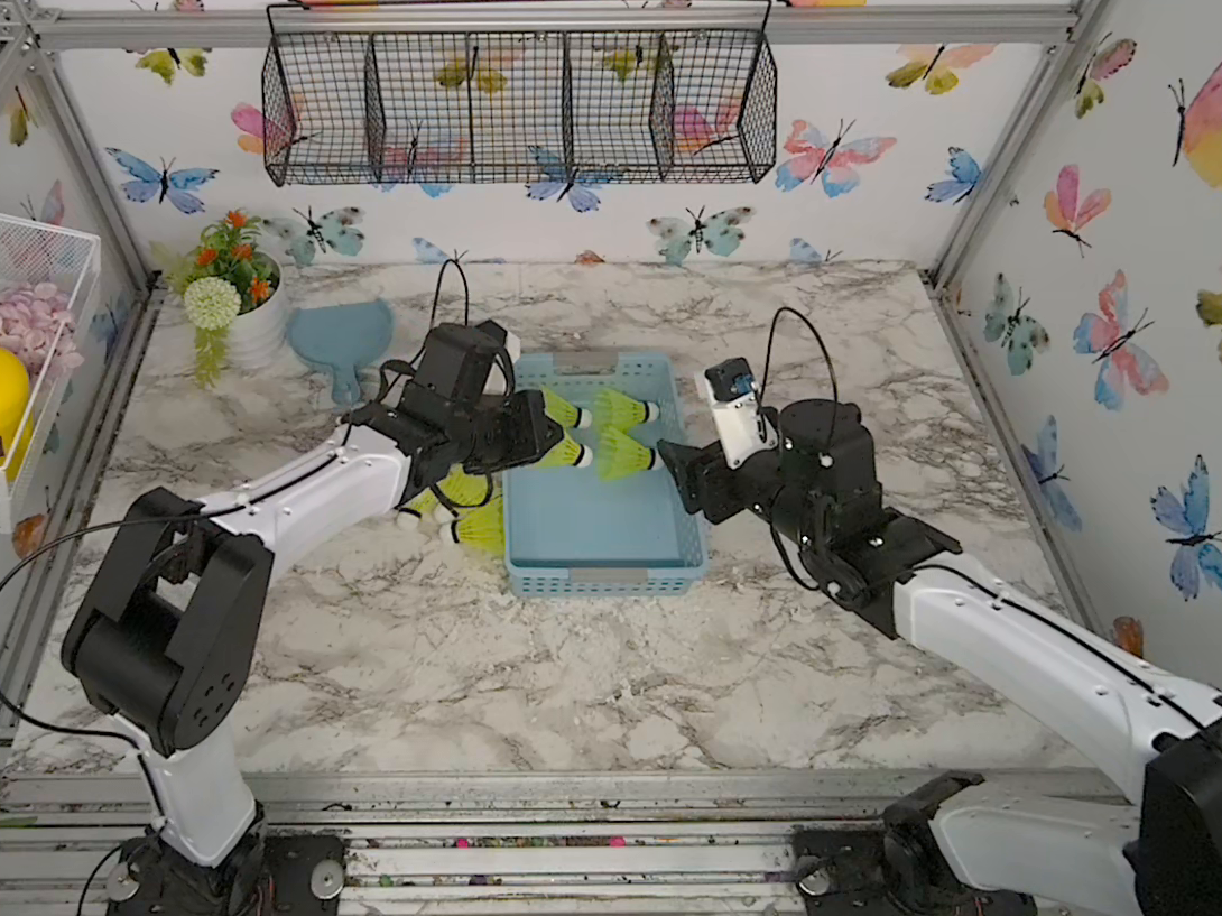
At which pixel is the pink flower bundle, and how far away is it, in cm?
(38, 321), 70.5 cm
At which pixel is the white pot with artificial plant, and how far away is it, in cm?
(229, 287), 101.4 cm
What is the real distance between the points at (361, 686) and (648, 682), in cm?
29.6
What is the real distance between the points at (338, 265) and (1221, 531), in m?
1.070
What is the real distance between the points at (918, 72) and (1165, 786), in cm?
85.1
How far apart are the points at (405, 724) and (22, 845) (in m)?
0.363
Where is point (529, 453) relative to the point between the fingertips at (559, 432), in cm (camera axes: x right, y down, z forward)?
-3.6, 1.1, -10.3
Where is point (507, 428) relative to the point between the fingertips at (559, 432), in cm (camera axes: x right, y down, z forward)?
-5.7, -1.2, -10.0
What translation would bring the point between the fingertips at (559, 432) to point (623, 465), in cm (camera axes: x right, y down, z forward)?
8.1, 4.7, 9.0
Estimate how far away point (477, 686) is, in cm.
86.9
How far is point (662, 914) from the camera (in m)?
0.745
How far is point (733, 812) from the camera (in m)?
0.815
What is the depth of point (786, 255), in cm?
125.6
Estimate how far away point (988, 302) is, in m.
1.174
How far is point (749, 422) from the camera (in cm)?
72.9
